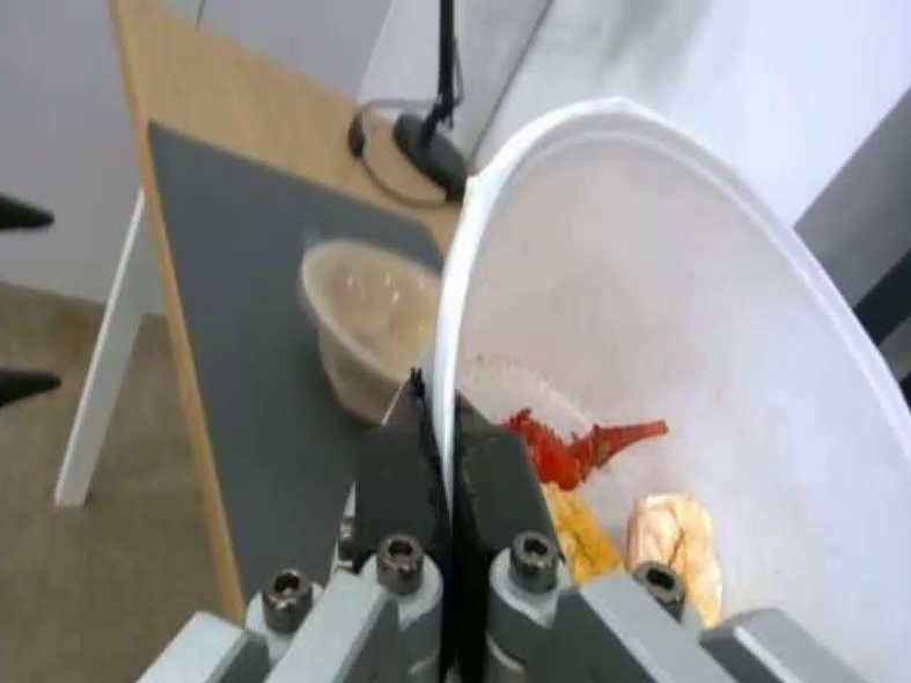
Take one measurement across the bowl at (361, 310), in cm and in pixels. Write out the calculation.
Real size ≈ 13.3 cm
Edge pixels: (330, 380), (389, 251)
Size in pixels = √((389 - 330)² + (380 - 251)²) = 142 px
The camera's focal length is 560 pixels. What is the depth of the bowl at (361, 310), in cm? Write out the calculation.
Distance from the camera = focal length · real size / size in pixels = 560 · 13.3 / 142 = 52.5 cm
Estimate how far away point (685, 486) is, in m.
0.234
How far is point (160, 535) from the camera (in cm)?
121.7
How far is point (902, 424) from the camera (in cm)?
20.2
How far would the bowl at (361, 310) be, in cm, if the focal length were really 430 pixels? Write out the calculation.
Distance from the camera = focal length · real size / size in pixels = 430 · 13.3 / 142 = 40.3 cm
